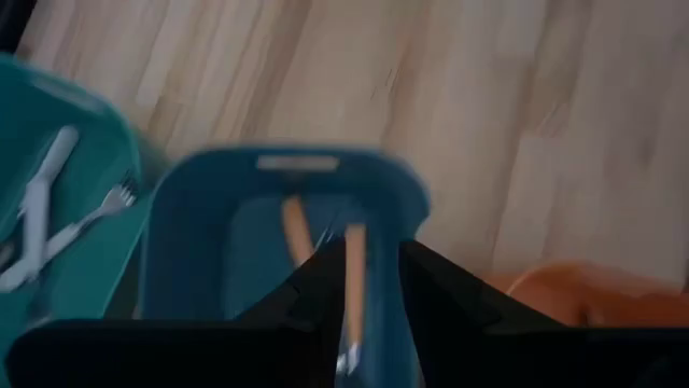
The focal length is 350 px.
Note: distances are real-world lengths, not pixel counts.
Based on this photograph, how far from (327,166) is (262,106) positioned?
0.132m

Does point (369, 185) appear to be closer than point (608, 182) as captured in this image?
Yes

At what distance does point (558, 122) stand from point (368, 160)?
0.248 m

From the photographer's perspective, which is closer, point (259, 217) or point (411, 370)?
point (411, 370)

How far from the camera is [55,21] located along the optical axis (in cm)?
36.1

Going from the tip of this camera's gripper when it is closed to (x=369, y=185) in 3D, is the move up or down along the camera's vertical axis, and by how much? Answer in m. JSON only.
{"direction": "up", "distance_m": 0.029}

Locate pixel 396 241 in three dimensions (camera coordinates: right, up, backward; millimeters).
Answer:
(43, -39, -303)

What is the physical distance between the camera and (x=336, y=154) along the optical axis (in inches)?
9.44

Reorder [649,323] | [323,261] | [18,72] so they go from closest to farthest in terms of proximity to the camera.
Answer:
[323,261] → [18,72] → [649,323]

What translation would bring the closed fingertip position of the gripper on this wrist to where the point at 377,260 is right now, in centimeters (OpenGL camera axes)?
(2.0, -4.2, -22.9)

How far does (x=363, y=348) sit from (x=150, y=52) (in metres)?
0.369

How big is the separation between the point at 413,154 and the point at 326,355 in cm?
30.8

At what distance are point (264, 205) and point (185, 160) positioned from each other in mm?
121

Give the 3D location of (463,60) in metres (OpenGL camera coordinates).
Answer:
(0.125, 0.146, -0.370)

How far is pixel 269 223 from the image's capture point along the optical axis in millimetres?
340

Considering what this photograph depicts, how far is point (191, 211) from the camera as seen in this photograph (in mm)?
263

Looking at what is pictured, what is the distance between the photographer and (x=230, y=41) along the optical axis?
1.196 feet

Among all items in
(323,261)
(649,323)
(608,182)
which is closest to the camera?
(323,261)

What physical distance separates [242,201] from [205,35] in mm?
184

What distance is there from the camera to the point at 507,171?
1.174 feet

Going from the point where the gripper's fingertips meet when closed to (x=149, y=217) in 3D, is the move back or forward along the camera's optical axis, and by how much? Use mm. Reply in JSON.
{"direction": "forward", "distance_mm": 108}

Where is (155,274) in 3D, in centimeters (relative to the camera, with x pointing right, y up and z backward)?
(-12.4, -5.0, -22.5)

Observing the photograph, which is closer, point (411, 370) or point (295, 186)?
point (411, 370)

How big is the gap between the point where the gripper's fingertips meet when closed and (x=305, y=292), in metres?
0.044

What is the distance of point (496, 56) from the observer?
14.66 inches

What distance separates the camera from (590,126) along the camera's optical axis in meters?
0.367

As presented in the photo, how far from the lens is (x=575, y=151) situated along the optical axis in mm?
363
